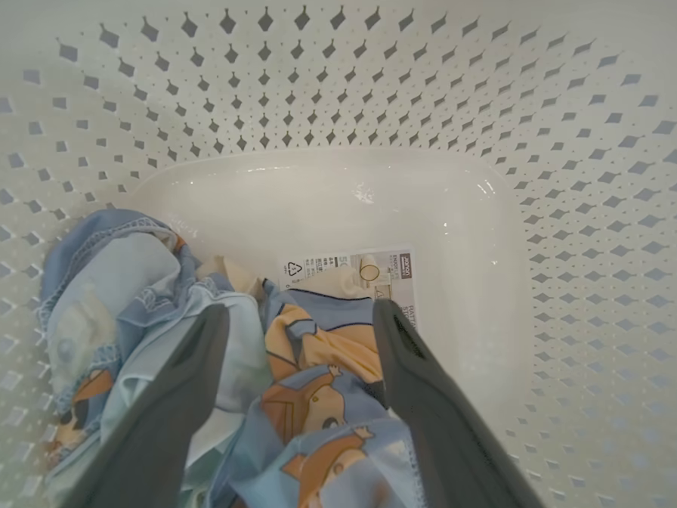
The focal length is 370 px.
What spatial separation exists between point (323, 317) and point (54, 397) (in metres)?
0.112

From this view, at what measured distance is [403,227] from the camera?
8.50 inches

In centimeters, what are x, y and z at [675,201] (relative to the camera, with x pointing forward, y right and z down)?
(15.1, 13.2, -2.1)

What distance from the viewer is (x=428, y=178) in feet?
0.706

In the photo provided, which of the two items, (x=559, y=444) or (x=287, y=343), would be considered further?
(x=559, y=444)

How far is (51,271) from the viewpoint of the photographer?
140 millimetres

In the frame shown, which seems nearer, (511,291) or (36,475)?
(36,475)

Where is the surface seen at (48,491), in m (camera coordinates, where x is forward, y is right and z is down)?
(0.126, -0.104, 0.086)

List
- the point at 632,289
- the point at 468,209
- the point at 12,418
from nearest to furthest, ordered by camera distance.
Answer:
the point at 12,418, the point at 632,289, the point at 468,209

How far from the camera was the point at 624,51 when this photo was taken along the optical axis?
0.422ft

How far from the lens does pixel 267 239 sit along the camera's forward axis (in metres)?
0.197

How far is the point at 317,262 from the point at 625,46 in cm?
15.3

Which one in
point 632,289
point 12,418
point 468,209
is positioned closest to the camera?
point 12,418

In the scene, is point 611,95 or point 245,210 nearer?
point 611,95

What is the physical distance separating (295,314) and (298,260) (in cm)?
4.2

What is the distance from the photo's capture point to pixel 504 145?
196 millimetres

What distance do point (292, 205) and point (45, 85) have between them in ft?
0.391

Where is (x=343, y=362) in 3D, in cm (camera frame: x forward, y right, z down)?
(15.5, 0.2, 4.4)

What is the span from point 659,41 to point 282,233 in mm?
166

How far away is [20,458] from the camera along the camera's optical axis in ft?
0.403

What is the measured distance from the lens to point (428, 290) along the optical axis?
0.221 metres

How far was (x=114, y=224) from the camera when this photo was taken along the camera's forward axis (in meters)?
0.158
